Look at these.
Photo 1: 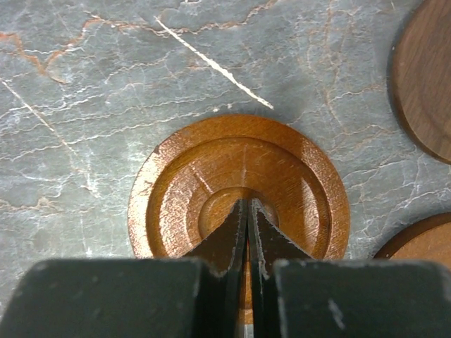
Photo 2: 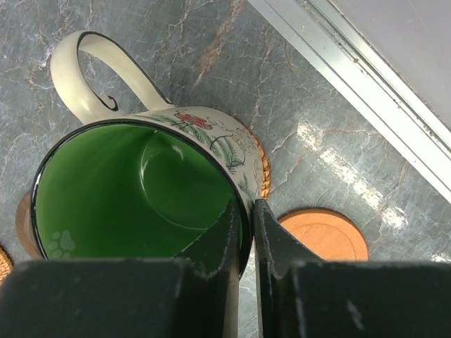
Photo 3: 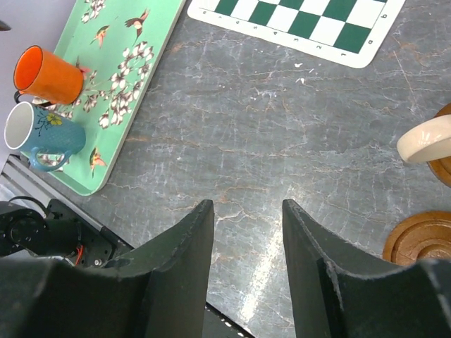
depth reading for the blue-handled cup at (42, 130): 52.2 centimetres
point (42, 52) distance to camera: 57.3 centimetres
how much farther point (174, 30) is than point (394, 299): 50.9 centimetres
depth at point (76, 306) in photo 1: 3.2 centimetres
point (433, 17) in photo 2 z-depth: 14.8 centimetres
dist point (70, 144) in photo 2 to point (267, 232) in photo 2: 9.4 centimetres
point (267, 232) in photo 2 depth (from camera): 9.8 centimetres
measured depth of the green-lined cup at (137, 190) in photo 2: 20.3 centimetres
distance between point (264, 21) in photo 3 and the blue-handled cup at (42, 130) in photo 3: 39.8 centimetres
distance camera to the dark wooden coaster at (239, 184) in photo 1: 14.8 centimetres
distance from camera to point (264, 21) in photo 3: 45.5 centimetres
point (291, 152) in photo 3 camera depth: 39.6 centimetres
